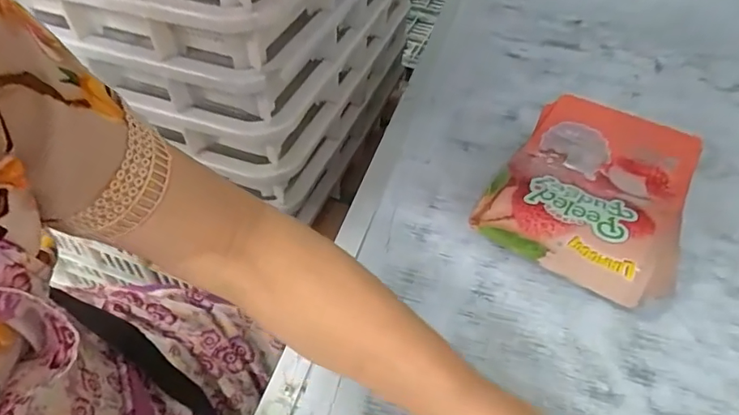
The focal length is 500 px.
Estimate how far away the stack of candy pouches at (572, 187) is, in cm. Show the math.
Endpoints: (484, 191), (673, 284)
Real span ≈ 21.4 cm
Span in pixels = √((673 - 484)² + (284 - 191)²) = 211 px
Depth = focal length · real span / span in pixels = 500 · 21.4 / 211 = 50.7 cm
